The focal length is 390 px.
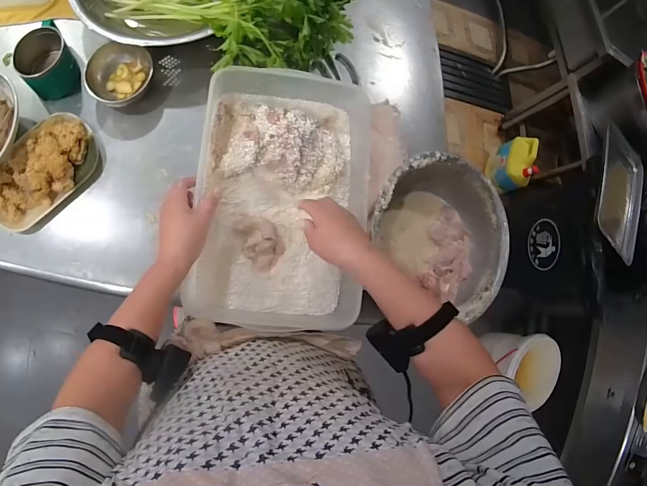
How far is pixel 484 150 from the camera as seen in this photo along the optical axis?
5.644 ft

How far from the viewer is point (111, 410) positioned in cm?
32.6

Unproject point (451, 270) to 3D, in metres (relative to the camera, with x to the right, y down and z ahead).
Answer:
(0.239, 0.053, 0.693)

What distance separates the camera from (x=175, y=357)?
40.4cm

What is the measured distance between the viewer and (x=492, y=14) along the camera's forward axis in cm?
173.9

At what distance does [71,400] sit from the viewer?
29.7 centimetres

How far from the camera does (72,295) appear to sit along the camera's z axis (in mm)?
1162

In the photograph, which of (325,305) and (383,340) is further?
(325,305)

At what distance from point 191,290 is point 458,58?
1.739 m

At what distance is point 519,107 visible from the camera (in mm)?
1592

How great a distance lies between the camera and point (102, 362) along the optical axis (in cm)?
33.0

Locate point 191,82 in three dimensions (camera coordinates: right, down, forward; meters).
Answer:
(-0.217, -0.273, 0.595)

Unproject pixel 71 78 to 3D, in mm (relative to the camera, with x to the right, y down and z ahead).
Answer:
(-424, -282, 522)

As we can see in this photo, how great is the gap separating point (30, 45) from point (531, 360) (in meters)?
1.723

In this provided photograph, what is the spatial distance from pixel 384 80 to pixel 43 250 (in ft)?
2.301

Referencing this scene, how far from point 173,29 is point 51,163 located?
1.113ft

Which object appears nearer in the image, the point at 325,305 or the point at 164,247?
the point at 164,247

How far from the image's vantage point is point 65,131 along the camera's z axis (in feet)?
1.608

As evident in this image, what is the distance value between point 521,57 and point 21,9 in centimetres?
235.1

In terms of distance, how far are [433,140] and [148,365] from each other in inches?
24.99
